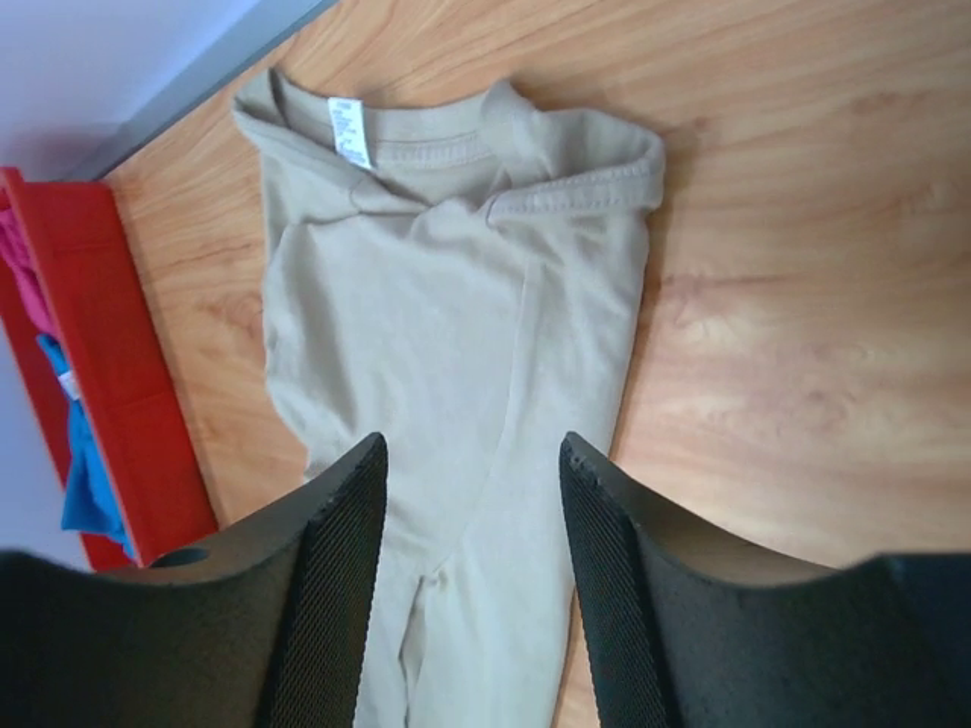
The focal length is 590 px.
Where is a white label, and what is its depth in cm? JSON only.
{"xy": [345, 109], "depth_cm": 26.8}
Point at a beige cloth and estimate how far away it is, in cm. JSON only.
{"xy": [452, 287], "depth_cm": 25.1}
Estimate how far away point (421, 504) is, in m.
0.319
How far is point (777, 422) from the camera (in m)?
0.185
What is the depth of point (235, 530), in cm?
8.6
